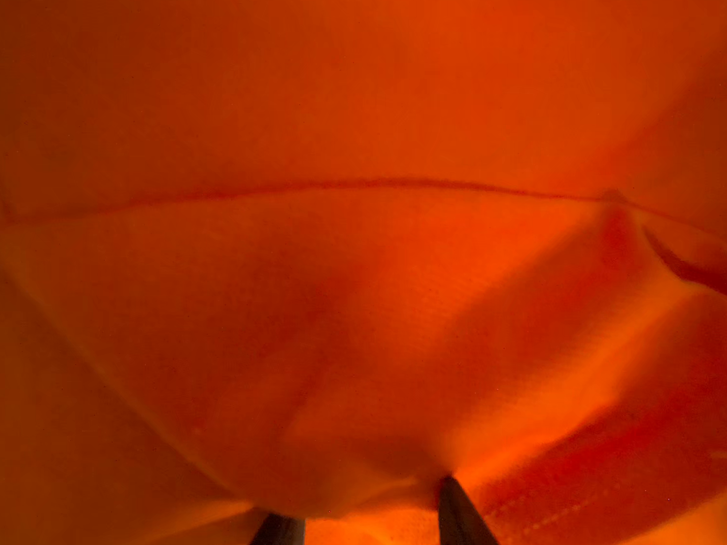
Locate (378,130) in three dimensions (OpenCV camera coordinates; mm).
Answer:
(3, -24, 61)

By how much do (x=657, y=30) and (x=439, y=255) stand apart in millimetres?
56

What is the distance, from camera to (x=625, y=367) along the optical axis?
0.087 m

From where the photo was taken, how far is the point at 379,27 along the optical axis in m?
0.056

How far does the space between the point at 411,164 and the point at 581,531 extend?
10.0 cm

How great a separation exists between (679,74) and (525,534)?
0.360 ft

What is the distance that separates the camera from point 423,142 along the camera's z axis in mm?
63

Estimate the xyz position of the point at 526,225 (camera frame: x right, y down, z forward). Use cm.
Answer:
(3.5, -0.9, 6.9)

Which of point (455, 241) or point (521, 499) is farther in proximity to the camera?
point (521, 499)

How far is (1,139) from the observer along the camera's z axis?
5.5 centimetres

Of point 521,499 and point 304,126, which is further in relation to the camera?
point 521,499

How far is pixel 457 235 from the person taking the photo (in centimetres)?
6.9

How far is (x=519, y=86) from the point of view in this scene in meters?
0.062

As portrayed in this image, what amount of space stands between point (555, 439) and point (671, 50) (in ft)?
0.298

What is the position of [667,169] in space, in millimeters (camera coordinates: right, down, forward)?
(67, -21, 71)

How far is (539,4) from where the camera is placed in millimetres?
58

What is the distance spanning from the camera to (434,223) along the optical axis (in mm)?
67

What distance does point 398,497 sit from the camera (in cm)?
8.6

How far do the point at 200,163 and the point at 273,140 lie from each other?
1.3 cm

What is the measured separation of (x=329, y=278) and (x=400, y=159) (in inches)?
1.03

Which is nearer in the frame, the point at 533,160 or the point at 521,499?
the point at 533,160
